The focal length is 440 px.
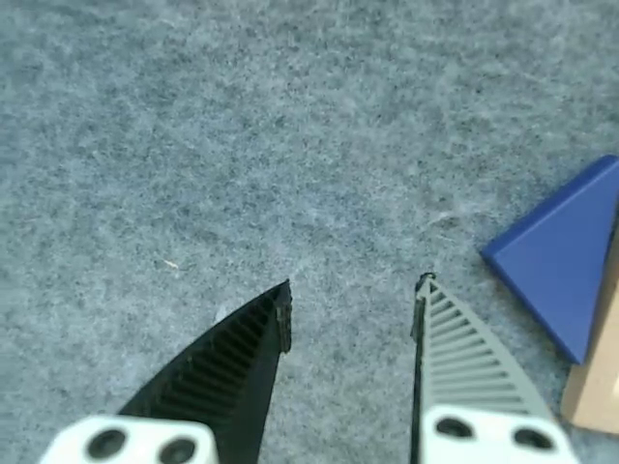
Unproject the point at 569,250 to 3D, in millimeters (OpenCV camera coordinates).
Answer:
(77, 5, 130)

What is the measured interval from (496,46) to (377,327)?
0.093m

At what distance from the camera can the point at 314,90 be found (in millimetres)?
133

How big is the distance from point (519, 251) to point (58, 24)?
0.156 m

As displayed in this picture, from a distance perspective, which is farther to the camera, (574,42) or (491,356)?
(574,42)

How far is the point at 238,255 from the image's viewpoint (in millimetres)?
143

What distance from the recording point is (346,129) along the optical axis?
0.442 ft

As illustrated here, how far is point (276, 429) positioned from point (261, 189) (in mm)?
84

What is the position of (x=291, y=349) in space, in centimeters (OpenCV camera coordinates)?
(-0.6, 4.0, 14.9)

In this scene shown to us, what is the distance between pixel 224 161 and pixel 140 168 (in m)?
0.027

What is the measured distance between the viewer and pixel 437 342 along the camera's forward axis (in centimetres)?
9.7

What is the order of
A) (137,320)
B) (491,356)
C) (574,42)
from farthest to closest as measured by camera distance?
(137,320) > (574,42) > (491,356)

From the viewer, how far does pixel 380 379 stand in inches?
5.87

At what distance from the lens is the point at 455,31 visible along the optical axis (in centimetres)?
12.8

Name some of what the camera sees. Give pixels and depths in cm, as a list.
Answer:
- tray (595, 387): 13.7 cm
- blue triangle (572, 253): 13.0 cm

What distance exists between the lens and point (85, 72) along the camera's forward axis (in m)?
0.136

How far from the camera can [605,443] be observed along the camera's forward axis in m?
0.149

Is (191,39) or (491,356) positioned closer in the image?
(491,356)
